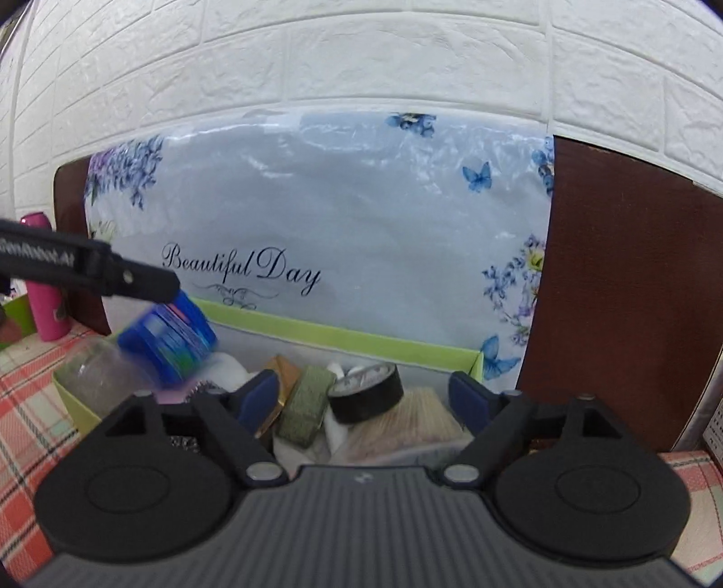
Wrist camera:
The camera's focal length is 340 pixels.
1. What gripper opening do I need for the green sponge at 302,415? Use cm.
approx. 2.2 cm
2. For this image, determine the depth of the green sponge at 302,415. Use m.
approx. 0.181 m
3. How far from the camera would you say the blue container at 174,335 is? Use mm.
approx. 215 mm
